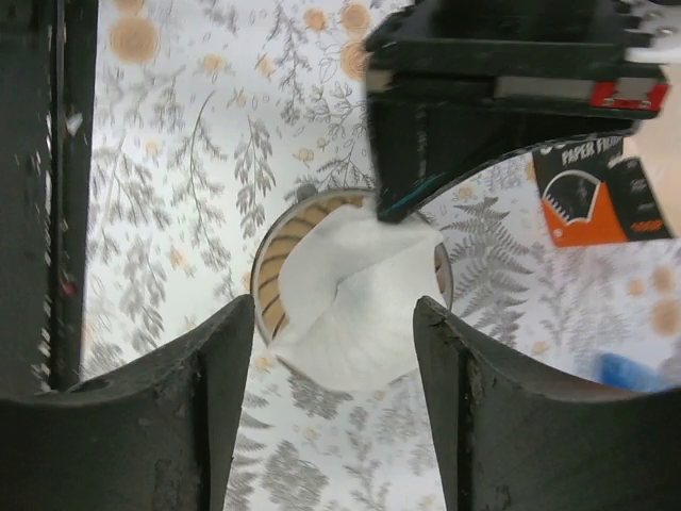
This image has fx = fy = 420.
[request] How long would a straight line from the surface at (514, 165) to the surface at (511, 327) be, in centimeters? Tell me briefly.
[reply] Looks like 16.6 cm.
[request] If you measured from the camera, would the surface at (27, 94) or the surface at (366, 346) be closer? Tell me briefly.
[reply] the surface at (366, 346)
[request] Give me the depth of the surface at (511, 327). [centimeters] Tell me briefly.
[reply] Roughly 42.3 cm.
[request] Where along the depth axis is the surface at (535, 157), counting from the camera, in centimeters? Tell me briefly.
[reply] The surface at (535, 157) sits about 42.5 cm away.
[request] how far apart the surface at (29, 285) and the surface at (535, 157)
[centimeters] Tell me briefly.
[reply] About 48.1 cm, straight-line.
[request] The surface at (259, 296) or the surface at (514, 165): which one is farther away from the camera? Tell me briefly.
[reply] The surface at (514, 165), it's more distant.
[request] Quick sanity check: the surface at (29, 285) more than 50 cm out from the camera?
[reply] no
